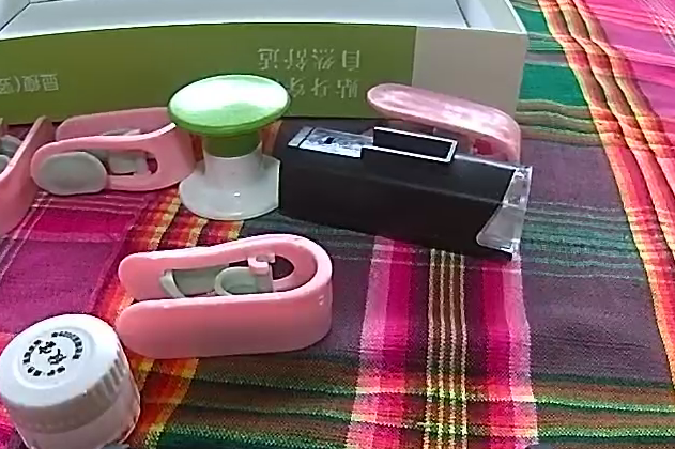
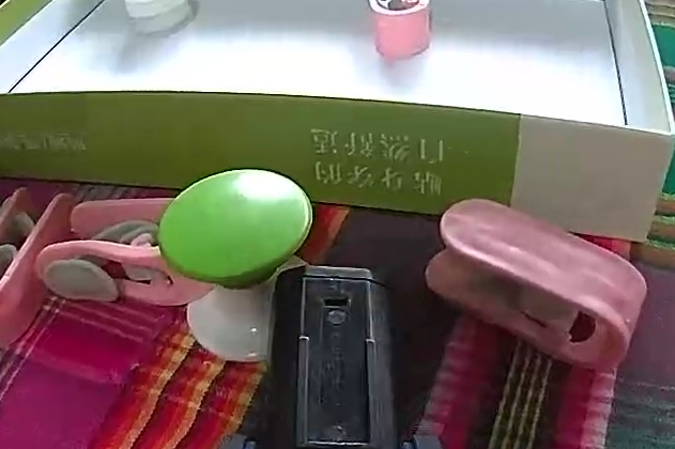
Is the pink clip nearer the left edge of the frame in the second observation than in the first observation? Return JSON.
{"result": "no"}

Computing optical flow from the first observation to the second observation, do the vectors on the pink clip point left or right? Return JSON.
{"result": "right"}

